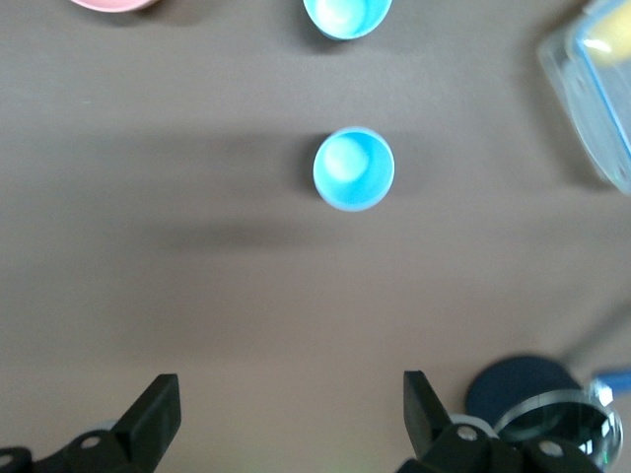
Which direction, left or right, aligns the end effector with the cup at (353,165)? right
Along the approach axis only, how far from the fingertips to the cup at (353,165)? approx. 0.286 m
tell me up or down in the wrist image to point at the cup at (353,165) up
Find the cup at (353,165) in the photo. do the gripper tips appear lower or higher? lower
